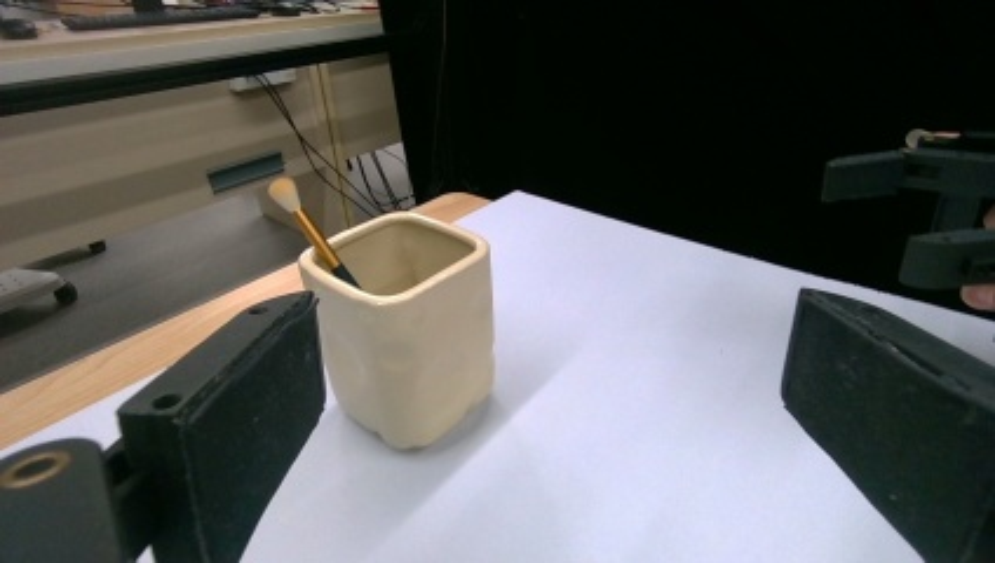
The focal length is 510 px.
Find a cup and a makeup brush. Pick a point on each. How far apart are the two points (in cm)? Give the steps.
Cup: pixel (404, 324), depth ≈ 23.6 cm
Makeup brush: pixel (280, 186), depth ≈ 25.1 cm
Offset in the image plane ≈ 9.3 cm
Depth offset = 25.1 − 23.6 = 1.5 cm
Straight-line distance = √(offset in the image plane² + depth offset²) = √(9.3² + 1.5²) = 9.4 cm
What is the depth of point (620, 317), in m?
0.393
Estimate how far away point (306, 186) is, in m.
1.677
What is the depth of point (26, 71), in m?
0.925
